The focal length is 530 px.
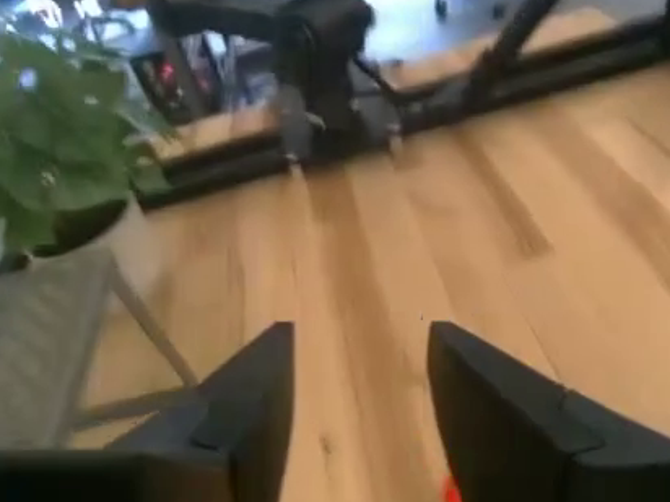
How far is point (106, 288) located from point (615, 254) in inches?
13.33

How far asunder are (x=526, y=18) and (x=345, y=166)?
0.223 metres

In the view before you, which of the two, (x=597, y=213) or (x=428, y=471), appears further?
(x=597, y=213)

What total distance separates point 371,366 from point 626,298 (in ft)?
0.571

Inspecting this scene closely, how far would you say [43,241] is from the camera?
339 millimetres

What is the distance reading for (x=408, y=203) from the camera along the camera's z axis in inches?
18.78

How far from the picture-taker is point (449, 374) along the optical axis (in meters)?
0.091

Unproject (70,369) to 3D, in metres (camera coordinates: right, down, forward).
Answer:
(-0.119, 0.054, 0.233)

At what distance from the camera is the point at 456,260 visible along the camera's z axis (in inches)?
16.19

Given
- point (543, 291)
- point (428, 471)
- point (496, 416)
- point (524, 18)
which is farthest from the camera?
point (524, 18)

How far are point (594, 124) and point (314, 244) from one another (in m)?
0.286

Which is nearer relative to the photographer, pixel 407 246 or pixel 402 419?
pixel 402 419

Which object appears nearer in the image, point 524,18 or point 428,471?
point 428,471

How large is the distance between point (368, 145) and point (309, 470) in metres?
0.339

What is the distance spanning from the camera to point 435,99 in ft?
1.822

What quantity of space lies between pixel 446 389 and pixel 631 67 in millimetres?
576

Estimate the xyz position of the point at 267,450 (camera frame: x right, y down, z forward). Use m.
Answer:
(-0.009, 0.027, 0.071)

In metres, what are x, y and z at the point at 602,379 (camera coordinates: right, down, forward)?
(0.158, 0.076, 0.312)

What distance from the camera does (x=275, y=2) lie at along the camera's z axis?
1.638 ft

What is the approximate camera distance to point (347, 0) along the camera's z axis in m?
0.488

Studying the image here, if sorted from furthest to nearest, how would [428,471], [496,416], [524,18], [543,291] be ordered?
[524,18], [543,291], [428,471], [496,416]

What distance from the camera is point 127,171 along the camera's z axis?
1.161 ft

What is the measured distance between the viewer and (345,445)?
0.320 metres
